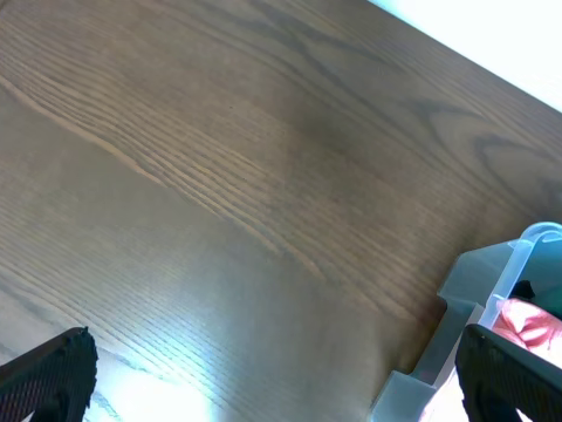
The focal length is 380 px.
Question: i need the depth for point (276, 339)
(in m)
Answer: Looks like 0.440 meters.

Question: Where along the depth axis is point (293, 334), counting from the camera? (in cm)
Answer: 44.3 centimeters from the camera.

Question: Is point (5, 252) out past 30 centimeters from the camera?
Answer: yes

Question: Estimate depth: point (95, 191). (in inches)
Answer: I'd estimate 17.2 inches.

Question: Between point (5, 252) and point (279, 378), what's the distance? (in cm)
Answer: Just about 34.3 centimeters.

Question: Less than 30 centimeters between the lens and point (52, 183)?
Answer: no

